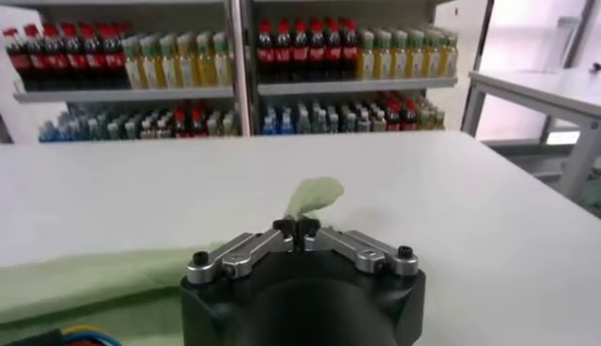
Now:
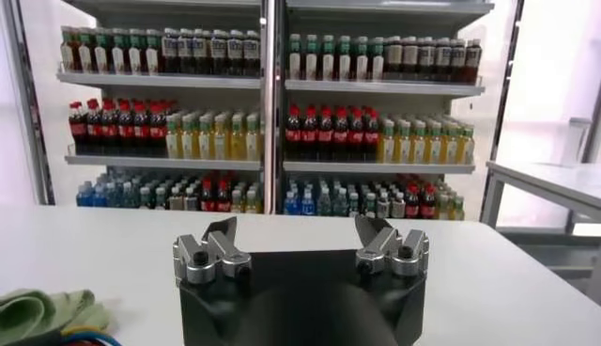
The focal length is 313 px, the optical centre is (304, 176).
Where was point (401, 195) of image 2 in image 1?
[382, 113]
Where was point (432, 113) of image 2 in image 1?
[414, 22]
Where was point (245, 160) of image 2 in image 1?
[216, 86]
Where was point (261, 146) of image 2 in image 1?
[232, 69]
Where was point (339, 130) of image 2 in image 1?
[315, 46]
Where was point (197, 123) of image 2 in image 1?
[158, 47]
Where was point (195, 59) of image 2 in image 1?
out of view
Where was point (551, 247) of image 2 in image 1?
[527, 157]
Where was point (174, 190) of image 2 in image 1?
[144, 124]
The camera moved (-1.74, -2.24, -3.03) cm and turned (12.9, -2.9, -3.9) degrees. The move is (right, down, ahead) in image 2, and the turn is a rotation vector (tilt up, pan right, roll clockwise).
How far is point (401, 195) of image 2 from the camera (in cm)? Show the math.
In image 1: (382, 113)
Lens distortion: small
Corrected for the turn = (382, 113) rotated by (-12.9, 2.9, 3.9) degrees = (399, 190)
Disparity in y = 190 - 195 = -5 px, too small to triangulate
Depth ≈ 145.1 cm
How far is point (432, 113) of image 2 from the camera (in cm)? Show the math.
In image 1: (414, 22)
Lens distortion: small
Corrected for the turn = (414, 22) rotated by (-12.9, 2.9, 3.9) degrees = (430, 108)
Disparity in y = 108 - 113 = -5 px, too small to triangulate
Depth ≈ 171.2 cm
